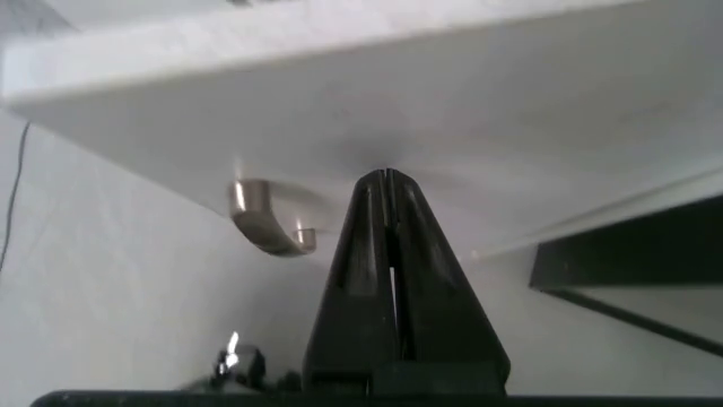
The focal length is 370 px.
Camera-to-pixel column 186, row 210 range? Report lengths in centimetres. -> Maybe 84.4 cm.
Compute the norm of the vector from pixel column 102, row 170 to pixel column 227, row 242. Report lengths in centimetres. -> Close to 36.3 cm.
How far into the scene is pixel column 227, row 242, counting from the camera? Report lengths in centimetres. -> Roughly 83.2 cm.
